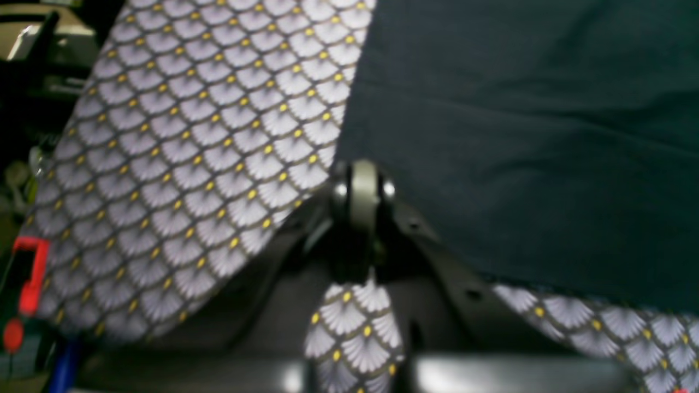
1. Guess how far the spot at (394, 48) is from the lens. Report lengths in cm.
26.7
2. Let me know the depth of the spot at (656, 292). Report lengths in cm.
21.0
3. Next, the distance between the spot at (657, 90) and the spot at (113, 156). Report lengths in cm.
46.9
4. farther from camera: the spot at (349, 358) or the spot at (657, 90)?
spot at (657, 90)
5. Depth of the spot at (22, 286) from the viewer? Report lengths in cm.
22.1
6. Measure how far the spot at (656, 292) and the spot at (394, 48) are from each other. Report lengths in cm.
27.9
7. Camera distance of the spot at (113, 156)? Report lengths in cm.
25.2
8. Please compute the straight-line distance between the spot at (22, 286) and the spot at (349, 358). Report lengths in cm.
25.5
